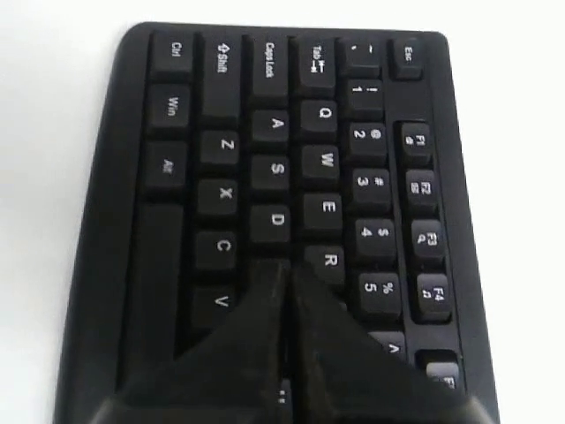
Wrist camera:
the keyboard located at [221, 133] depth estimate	16.5 cm
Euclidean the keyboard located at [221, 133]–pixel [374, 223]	6.6 cm
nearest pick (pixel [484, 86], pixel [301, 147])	pixel [301, 147]
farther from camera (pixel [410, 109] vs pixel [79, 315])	pixel [410, 109]
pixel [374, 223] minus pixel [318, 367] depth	9.3 cm
